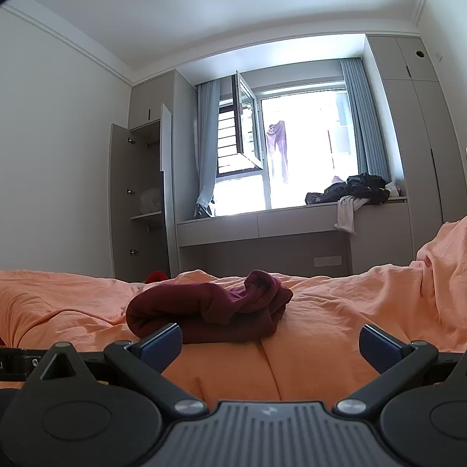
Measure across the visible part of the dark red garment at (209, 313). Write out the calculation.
Physical size ≈ 7.6 cm
Edges: (206, 282), (213, 342)
Apparent size = √((213 - 206)² + (342 - 282)²) = 60 px
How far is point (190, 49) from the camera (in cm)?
207.6
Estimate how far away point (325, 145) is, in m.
2.746
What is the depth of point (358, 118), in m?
2.272
